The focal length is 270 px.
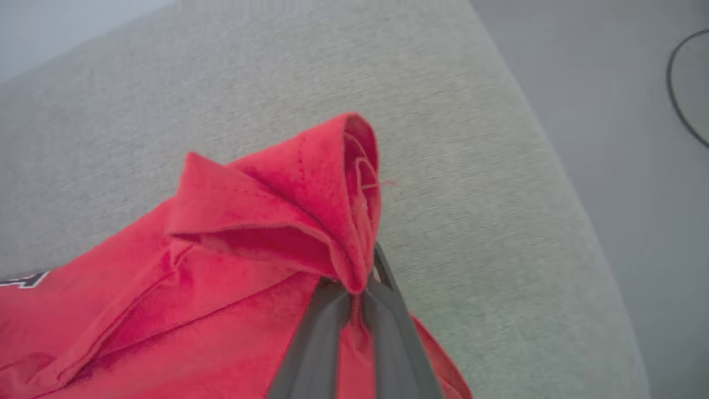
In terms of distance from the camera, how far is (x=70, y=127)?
0.219 meters

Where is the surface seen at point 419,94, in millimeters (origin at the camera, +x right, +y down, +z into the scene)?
(47, -76, 194)

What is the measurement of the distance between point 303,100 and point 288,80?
23 millimetres

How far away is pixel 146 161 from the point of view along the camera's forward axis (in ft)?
0.654

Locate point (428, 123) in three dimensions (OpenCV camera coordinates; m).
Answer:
(0.052, -0.053, 0.187)

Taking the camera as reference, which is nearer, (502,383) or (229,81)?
(502,383)

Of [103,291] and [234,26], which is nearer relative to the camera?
[103,291]

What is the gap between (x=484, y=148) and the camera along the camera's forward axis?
0.591 feet

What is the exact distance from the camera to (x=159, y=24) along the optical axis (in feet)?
0.814

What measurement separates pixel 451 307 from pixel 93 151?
0.938 ft

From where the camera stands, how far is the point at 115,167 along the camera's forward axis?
0.201 metres

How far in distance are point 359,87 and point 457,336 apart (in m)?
0.176

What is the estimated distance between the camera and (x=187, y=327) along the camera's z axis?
6.36 inches

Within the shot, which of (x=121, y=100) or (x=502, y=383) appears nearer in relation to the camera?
(x=502, y=383)

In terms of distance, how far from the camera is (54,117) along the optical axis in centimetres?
22.5

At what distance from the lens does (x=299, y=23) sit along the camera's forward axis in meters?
0.225

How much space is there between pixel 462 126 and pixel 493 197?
0.052m

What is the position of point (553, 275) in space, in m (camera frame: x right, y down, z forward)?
(0.118, 0.044, 0.158)

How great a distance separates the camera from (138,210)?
18.9 cm

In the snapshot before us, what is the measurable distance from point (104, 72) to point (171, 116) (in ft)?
0.328

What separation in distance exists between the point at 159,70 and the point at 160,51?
0.022 m
